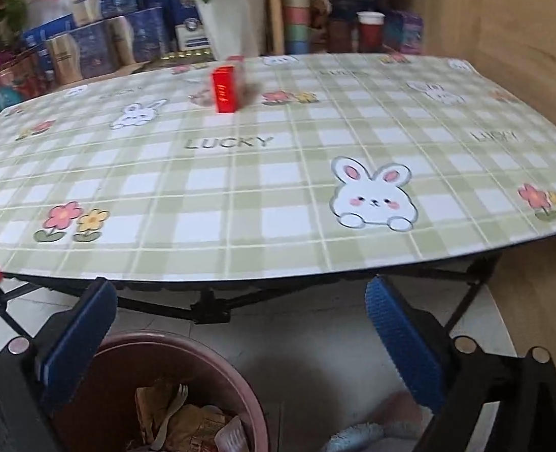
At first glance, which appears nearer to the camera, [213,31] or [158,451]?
[158,451]

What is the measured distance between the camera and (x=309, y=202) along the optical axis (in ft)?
0.810

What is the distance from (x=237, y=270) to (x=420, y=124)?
11.47 inches

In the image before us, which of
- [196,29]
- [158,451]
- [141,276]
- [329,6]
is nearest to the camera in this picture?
[141,276]

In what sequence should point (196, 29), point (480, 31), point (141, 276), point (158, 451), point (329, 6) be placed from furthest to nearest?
1. point (196, 29)
2. point (329, 6)
3. point (480, 31)
4. point (158, 451)
5. point (141, 276)

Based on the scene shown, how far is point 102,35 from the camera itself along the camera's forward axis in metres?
0.659

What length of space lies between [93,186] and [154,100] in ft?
0.737

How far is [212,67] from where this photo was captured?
0.552 metres

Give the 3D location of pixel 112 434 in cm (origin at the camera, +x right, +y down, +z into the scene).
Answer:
(-22.9, 31.9, 33.9)

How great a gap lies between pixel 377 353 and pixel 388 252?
52.0 centimetres

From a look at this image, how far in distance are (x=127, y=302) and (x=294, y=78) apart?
16.52 inches

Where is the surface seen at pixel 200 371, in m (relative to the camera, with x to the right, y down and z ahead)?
(-0.088, 0.178, 0.341)

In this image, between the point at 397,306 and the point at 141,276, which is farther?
the point at 141,276

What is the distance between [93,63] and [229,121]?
2.263ft

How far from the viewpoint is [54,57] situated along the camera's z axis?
26.78 inches

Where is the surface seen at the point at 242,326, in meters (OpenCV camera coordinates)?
(-0.078, 0.232, 0.695)

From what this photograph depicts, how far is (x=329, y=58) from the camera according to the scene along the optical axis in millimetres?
569

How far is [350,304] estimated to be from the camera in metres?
0.727

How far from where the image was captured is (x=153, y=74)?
1.844 ft

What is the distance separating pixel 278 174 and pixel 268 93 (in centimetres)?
20.7

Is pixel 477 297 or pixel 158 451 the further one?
pixel 477 297

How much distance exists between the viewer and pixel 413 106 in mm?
386

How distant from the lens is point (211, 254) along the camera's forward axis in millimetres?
210
